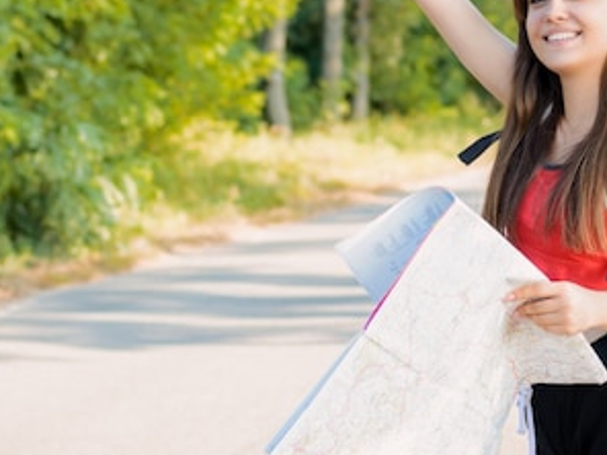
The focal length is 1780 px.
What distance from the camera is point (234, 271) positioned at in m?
12.0

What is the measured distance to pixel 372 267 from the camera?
315 centimetres

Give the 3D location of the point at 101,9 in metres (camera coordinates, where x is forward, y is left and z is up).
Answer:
(13.39, 1.52, 1.64)

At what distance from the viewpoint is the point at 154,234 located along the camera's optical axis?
13277 millimetres

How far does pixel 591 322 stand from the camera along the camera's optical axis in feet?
9.65

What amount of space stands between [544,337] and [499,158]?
0.50m

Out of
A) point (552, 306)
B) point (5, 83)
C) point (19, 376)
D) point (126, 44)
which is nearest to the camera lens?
point (552, 306)

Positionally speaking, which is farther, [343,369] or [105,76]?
[105,76]

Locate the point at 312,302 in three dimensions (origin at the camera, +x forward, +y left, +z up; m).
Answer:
(10.69, -0.06, -0.45)

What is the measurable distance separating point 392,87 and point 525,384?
22.3 m

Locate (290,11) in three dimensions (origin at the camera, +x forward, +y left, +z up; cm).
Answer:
(1706, 13, 208)

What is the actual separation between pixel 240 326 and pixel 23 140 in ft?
9.60

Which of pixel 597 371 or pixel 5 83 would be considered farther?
pixel 5 83

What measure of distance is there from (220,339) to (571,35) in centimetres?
631

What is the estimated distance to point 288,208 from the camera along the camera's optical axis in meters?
15.8

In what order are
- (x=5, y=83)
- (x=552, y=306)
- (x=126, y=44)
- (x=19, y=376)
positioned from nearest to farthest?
(x=552, y=306)
(x=19, y=376)
(x=5, y=83)
(x=126, y=44)

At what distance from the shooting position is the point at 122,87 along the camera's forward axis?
1380cm

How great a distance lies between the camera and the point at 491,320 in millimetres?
2961

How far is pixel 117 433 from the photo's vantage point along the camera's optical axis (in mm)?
7301

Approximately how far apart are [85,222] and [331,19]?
395 inches

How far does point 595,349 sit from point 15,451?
4.20 meters

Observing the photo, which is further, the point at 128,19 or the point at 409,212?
the point at 128,19

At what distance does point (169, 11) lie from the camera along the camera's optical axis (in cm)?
1498
